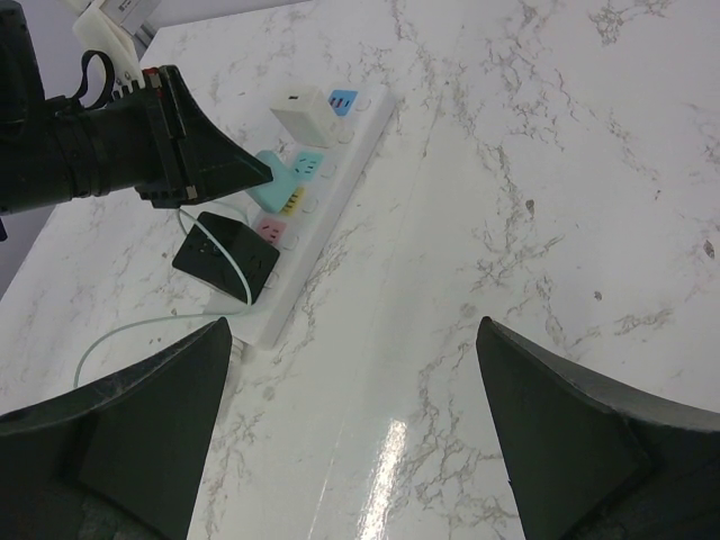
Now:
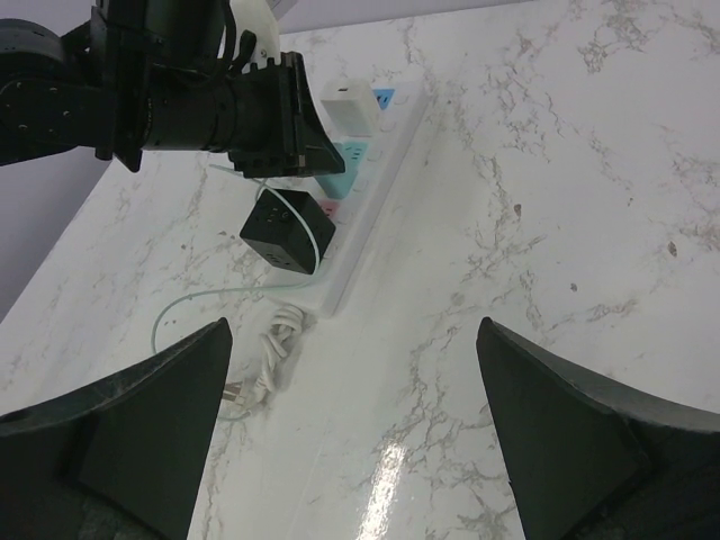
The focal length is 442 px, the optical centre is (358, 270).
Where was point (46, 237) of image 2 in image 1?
[18, 246]
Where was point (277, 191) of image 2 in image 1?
moved
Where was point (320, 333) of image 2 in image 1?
[317, 351]
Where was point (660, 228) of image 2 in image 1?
[694, 225]
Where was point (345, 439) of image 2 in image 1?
[352, 471]
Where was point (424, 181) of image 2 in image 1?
[424, 175]
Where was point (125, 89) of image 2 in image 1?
moved
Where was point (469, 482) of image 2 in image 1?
[491, 519]
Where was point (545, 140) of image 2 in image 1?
[556, 124]
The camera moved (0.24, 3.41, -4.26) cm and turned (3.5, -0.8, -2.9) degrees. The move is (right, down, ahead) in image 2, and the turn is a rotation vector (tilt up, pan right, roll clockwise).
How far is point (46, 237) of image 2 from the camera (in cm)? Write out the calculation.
Same point in image 1: (18, 246)
Lens distortion: small
Corrected for the turn = (18, 246) rotated by (-3.5, 0.8, 2.9) degrees = (30, 256)
Disparity in y = 256 - 237 = 19 px
Pixels from centre = 256 - 270 = -14 px
Depth = (focal length · move down - pixels from centre · move ahead) / disparity = (442 · 3.41 - (-14) · (-4.26)) / 19 = (1507.22 - 59.64) / 19 = 1447.58 / 19 = 76.2 cm
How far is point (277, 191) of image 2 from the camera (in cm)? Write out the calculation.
Same point in image 1: it moved, so can't triangulate
Estimated depth ≈ 41.6 cm
